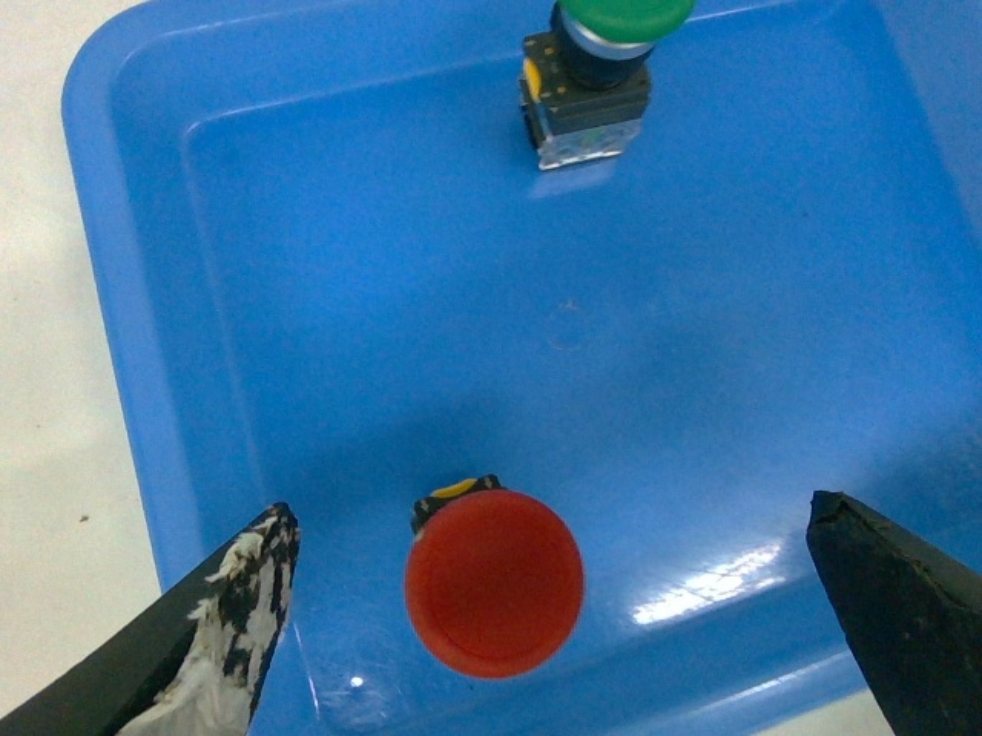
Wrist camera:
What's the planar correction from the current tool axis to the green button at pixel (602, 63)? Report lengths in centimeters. right 1.9 cm, up 6.1 cm
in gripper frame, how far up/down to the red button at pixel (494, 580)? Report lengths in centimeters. down 3.0 cm
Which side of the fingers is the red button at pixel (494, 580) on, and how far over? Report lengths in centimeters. left 1.1 cm
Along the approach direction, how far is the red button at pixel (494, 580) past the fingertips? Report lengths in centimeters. around 1.5 cm
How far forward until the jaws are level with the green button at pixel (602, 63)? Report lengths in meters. around 0.119 m
